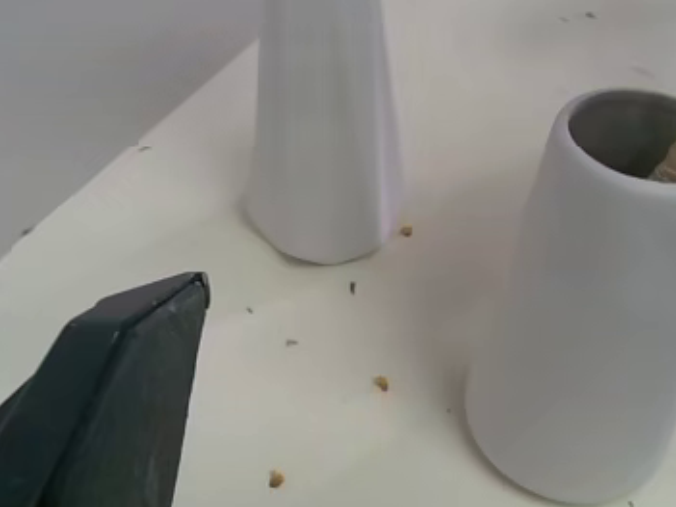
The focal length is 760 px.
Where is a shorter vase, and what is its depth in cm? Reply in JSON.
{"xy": [598, 297], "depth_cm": 22.5}
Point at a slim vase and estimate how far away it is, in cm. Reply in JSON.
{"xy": [326, 97], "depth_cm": 32.3}
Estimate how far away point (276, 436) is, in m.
0.304
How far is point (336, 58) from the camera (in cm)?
31.4
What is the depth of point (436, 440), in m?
0.305
